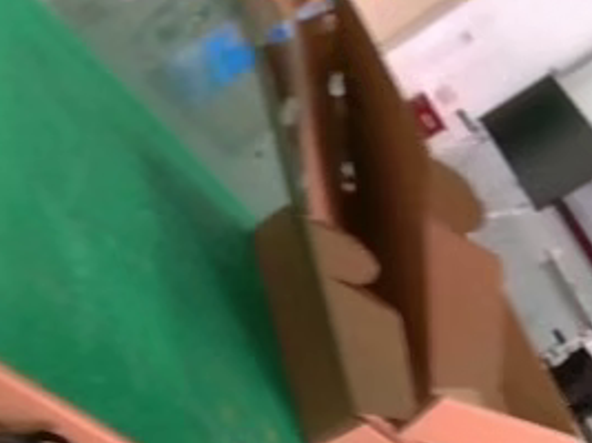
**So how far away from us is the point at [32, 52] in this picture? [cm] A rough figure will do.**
66 cm

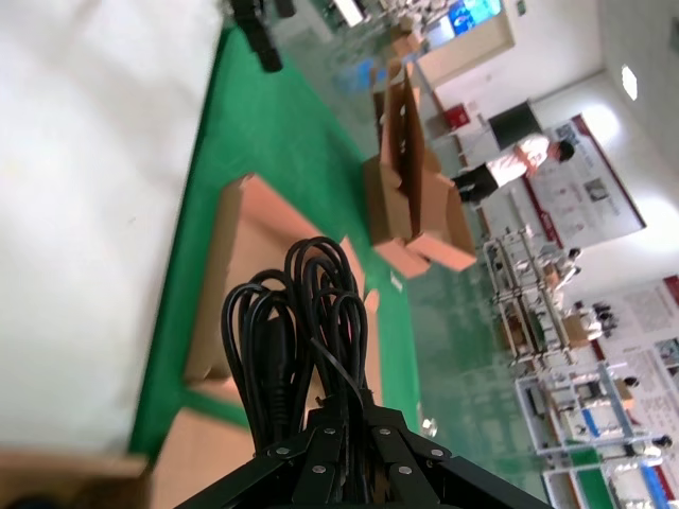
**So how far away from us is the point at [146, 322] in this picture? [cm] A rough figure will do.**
38 cm

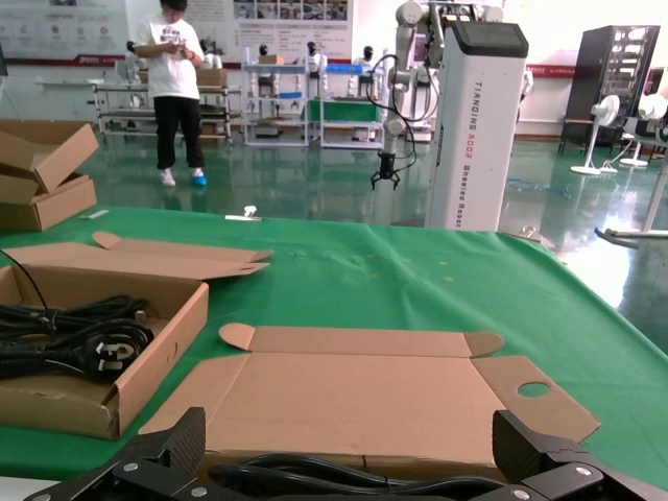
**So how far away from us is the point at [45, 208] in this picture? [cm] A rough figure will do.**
74 cm

